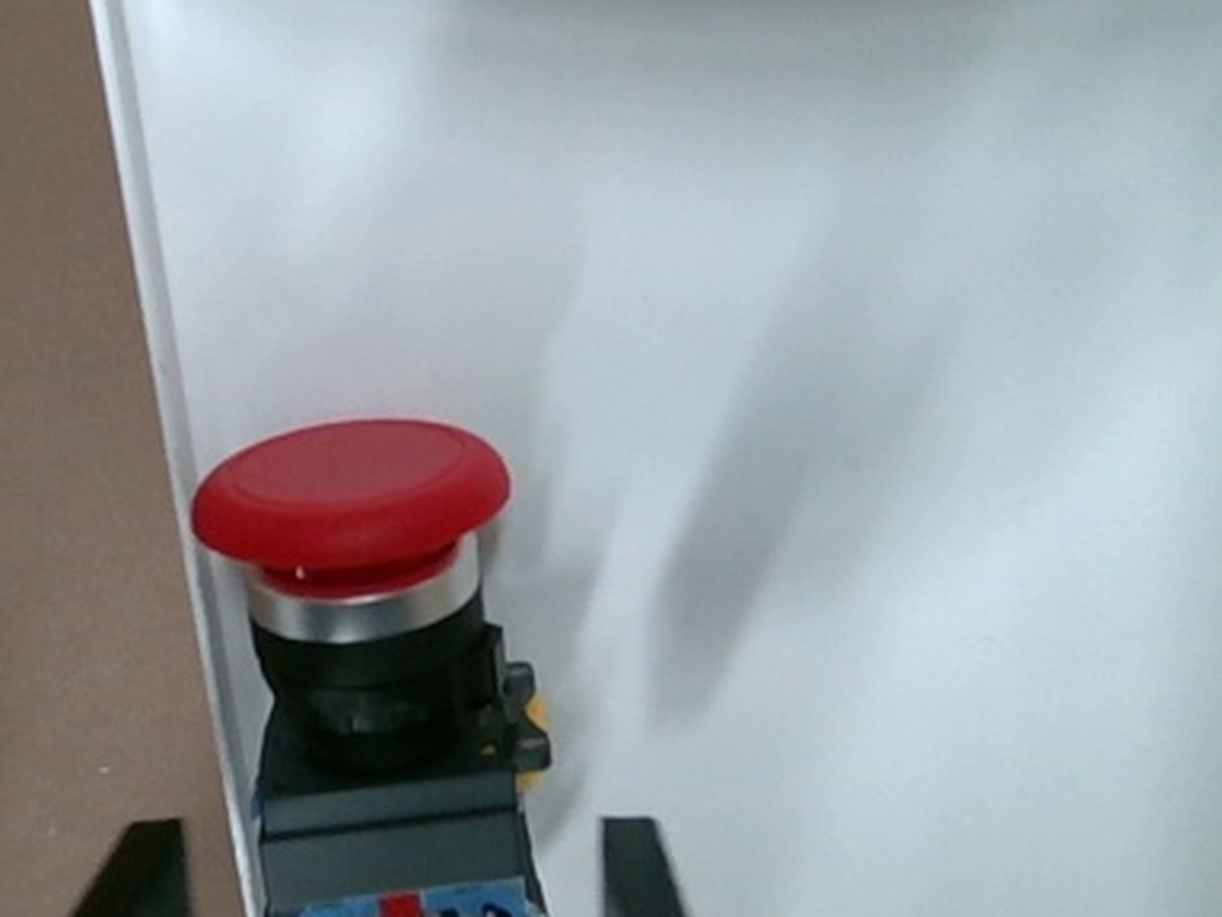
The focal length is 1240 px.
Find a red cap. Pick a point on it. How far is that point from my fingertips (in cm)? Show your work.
Where the fingertips would meet: at (390, 877), depth ≈ 16.4 cm
Red cap: at (348, 511), depth ≈ 14.3 cm
Forward = object depth - fingertip depth = 14.3 - 16.4 = -2.1 cm
Right of the fingertips ≈ -0.4 cm
Down from the fingertips ≈ -5.0 cm
Straight-line distance = √(forward² + right² + down²) = √((-2.1)² + (-0.4)² + (-5.0)²) = 5.4 cm
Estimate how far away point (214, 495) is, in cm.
14.9
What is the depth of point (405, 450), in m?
0.15
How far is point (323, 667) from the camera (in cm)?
15.0
